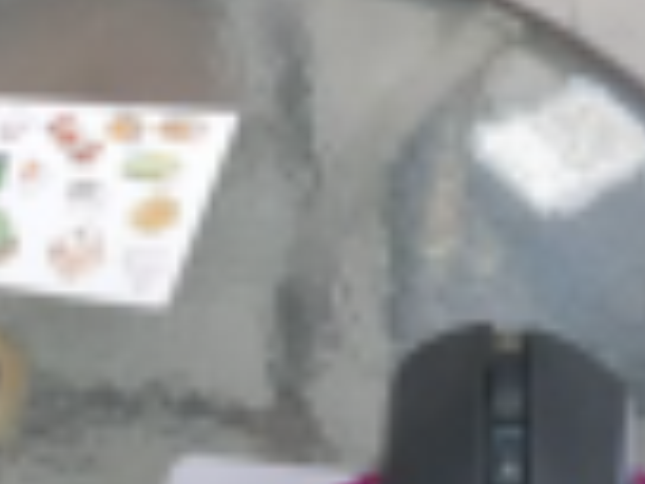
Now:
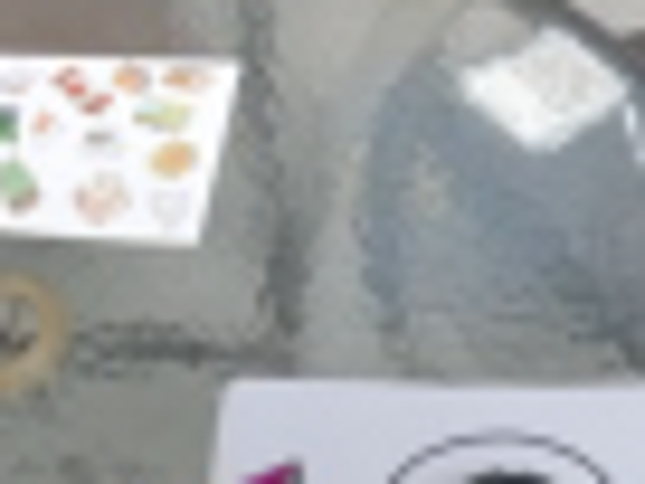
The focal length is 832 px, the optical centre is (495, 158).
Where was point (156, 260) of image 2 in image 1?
[123, 320]
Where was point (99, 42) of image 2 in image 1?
[103, 89]
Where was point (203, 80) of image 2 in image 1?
[198, 131]
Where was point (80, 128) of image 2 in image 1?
[67, 177]
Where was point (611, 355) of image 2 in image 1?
hidden
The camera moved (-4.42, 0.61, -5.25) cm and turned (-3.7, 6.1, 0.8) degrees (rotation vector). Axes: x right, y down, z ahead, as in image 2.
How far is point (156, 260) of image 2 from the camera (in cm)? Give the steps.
Match in image 1: (123, 320)
Lens distortion: too large to triangulate
Depth ≈ 42.4 cm
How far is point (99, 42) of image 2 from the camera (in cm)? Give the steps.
Match in image 1: (103, 89)
Lens distortion: too large to triangulate
Depth ≈ 54.0 cm
